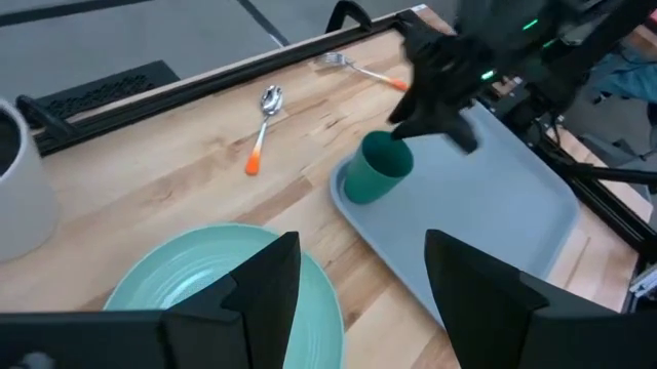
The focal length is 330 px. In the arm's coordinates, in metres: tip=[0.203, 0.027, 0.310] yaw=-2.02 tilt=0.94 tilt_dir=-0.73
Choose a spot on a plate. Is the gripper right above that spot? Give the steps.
Plate: pixel (195, 259)
Where the gripper would land: (240, 346)
Error right in the image ~ -0.065 m
Error up in the image ~ 0.089 m
Image right, in the arm's axes = (cos(yaw), sin(yaw)) = (cos(-2.02), sin(-2.02)) = (-0.434, -0.901)
Image up, in the arm's axes = (-sin(yaw), cos(yaw)) = (0.901, -0.434)
Move = error right * image right + error up * image up = -0.065 * (-0.434, -0.901) + 0.089 * (0.901, -0.434) = (0.108, 0.020) m
Target = tip + move = (0.203, 0.027) + (0.108, 0.020) = (0.311, 0.047) m
Distance to move = sqrt(0.108**2 + 0.020**2) = 0.110 m
Lined up (within 0.02 m)? 0.110 >= 0.02, so no
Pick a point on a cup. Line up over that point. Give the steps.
Cup: pixel (368, 177)
Where the gripper would land: (240, 346)
Error right in the image ~ 0.126 m
Error up in the image ~ 0.196 m
Image right, in the arm's axes = (cos(yaw), sin(yaw)) = (cos(-2.02), sin(-2.02)) = (-0.434, -0.901)
Image up, in the arm's axes = (-sin(yaw), cos(yaw)) = (0.901, -0.434)
Move = error right * image right + error up * image up = 0.126 * (-0.434, -0.901) + 0.196 * (0.901, -0.434) = (0.122, -0.199) m
Target = tip + move = (0.203, 0.027) + (0.122, -0.199) = (0.325, -0.172) m
Distance to move = sqrt(0.122**2 + (-0.199)**2) = 0.233 m
Lined up before the move (within 0.02 m)? 0.233 >= 0.02, so no
